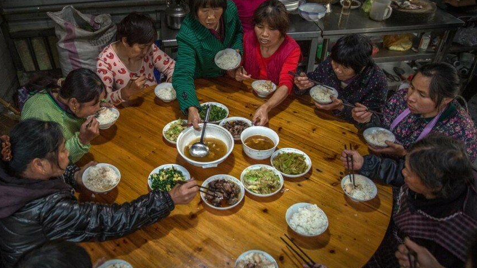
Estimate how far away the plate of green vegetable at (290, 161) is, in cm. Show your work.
Edge pixels: (270, 163), (311, 163)
Physical span ≈ 34.8 cm
Span in pixels = 311 - 270 = 41 px
Focal length ≈ 320 px
Distance from the camera = focal length × physical span / span in pixels = 320 × 34.8 / 41 = 271.6 cm
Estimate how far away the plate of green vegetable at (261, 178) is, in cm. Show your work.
Edge pixels: (240, 180), (283, 180)
Physical span ≈ 34.5 cm
Span in pixels = 283 - 240 = 43 px
Distance from the camera = focal length × physical span / span in pixels = 320 × 34.5 / 43 = 256.7 cm
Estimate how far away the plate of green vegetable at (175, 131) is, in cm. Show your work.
Edge pixels: (183, 119), (168, 142)
Physical span ≈ 26.9 cm
Span in pixels = √((183 - 168)² + (142 - 119)²) = 27 px
Distance from the camera = focal length × physical span / span in pixels = 320 × 26.9 / 27 = 318.8 cm
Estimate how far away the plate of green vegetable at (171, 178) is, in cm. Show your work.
Edge pixels: (148, 188), (186, 168)
Physical span ≈ 34.3 cm
Span in pixels = √((186 - 148)² + (188 - 168)²) = 43 px
Distance from the camera = focal length × physical span / span in pixels = 320 × 34.3 / 43 = 255.3 cm
